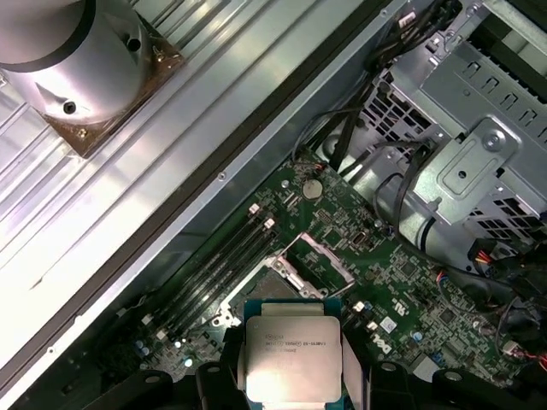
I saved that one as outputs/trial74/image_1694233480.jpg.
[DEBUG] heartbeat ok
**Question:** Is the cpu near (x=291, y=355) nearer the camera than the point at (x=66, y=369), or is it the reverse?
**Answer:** cpu near (x=291, y=355)

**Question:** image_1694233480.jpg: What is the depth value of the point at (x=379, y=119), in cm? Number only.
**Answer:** 32.7

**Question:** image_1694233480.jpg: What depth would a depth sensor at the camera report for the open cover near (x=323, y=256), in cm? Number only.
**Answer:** 33.5

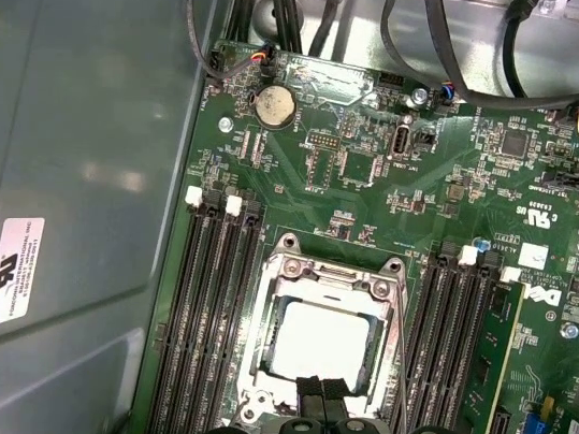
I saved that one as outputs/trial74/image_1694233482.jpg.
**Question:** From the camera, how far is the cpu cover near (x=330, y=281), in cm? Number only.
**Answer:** 21.4

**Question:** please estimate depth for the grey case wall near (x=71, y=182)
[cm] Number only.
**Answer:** 13.6

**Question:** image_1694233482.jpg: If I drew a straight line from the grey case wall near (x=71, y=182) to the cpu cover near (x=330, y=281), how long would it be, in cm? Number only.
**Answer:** 12.7

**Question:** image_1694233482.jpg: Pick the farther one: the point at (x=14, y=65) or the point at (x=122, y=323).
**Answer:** point at (x=122, y=323)

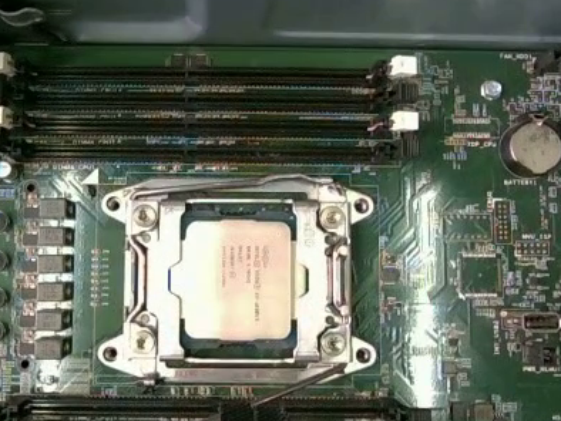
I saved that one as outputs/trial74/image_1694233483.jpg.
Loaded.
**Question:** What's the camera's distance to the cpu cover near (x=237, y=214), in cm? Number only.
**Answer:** 21.1

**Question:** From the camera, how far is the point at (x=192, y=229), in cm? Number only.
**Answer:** 20.4

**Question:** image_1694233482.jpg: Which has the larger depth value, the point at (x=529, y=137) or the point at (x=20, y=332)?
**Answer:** point at (x=529, y=137)

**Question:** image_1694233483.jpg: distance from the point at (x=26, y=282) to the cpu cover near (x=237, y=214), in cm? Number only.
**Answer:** 8.3

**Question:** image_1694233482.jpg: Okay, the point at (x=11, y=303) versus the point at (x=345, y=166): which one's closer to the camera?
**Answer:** point at (x=11, y=303)

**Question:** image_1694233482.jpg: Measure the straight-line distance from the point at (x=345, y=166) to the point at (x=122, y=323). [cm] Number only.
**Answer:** 13.3

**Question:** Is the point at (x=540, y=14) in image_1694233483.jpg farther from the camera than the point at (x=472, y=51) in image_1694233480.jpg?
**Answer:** nope

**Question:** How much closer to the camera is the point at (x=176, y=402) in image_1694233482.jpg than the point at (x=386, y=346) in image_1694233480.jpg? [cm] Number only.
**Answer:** 10.3

